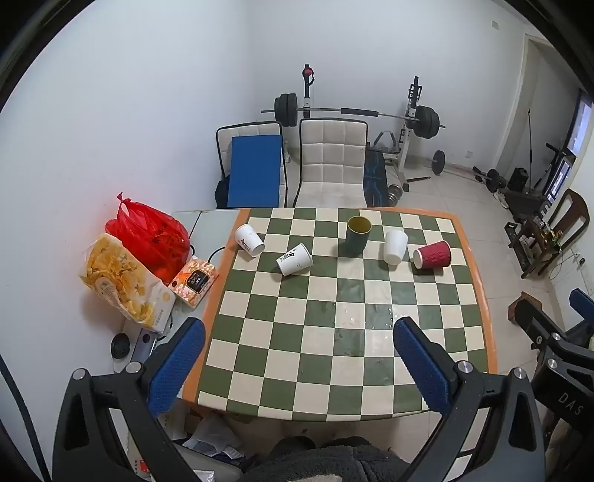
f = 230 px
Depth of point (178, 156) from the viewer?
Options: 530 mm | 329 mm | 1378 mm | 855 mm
855 mm
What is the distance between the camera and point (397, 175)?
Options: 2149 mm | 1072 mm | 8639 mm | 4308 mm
2149 mm
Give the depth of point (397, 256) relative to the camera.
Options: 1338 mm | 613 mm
613 mm
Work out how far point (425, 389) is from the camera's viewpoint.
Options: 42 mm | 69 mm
69 mm
